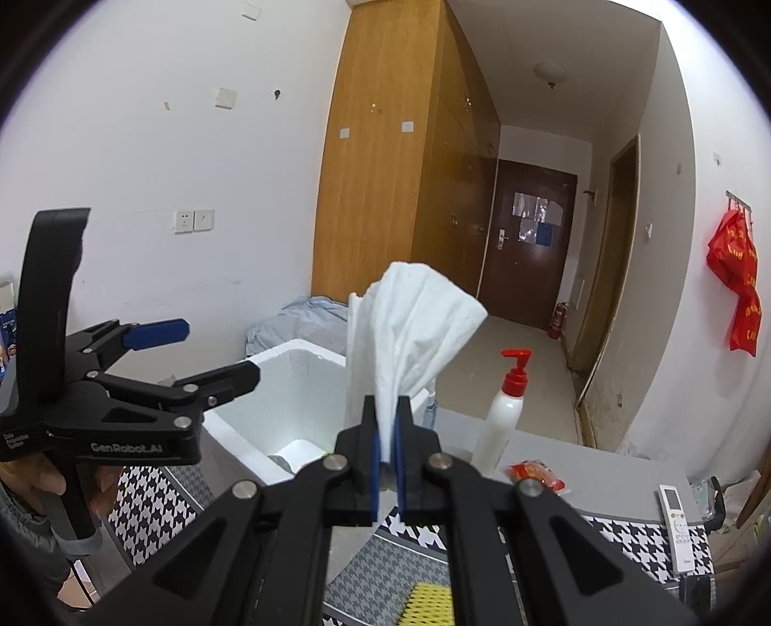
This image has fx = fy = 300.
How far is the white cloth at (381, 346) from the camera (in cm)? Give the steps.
Actual span ≈ 4.5 cm
Edge pixels: (347, 324), (431, 380)
Apparent span = √((431 − 347)² + (380 − 324)²) = 101 px
Depth = focal length × actual span ÷ apparent span = 300 × 4.5 ÷ 101 = 13.4 cm
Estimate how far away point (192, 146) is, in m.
0.770
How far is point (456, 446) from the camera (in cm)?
42.8
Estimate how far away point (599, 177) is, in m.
2.190
